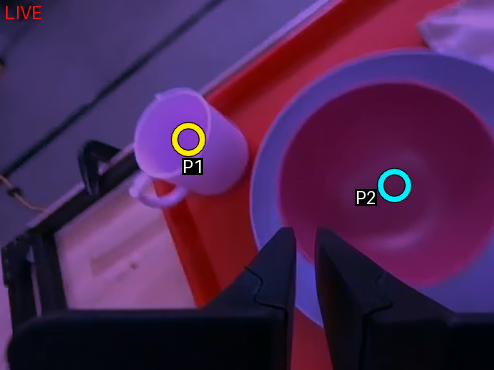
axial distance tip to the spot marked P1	0.264 m.
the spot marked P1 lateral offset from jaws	Left 0.109 m.
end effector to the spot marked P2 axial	0.170 m.
